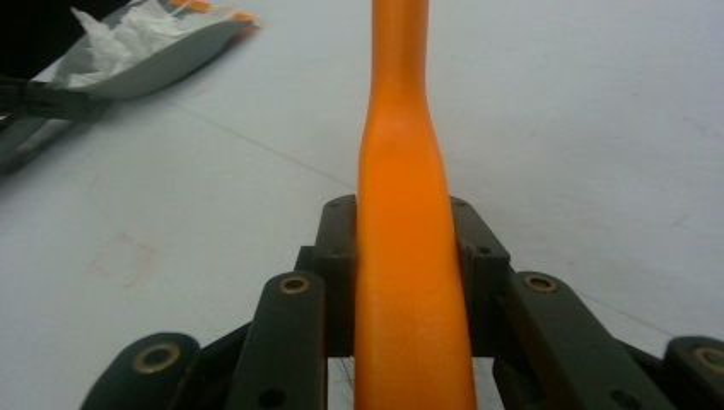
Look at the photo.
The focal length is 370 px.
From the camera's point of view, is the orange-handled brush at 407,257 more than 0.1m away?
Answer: No
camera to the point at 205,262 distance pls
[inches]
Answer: That's 7.4in.
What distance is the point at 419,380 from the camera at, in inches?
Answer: I'd estimate 2.7in.
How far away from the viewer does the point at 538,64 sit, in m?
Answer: The depth is 0.187m.
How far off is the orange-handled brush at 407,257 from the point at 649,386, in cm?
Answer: It's about 4.6cm.
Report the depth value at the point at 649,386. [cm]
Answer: Roughly 4.8cm.
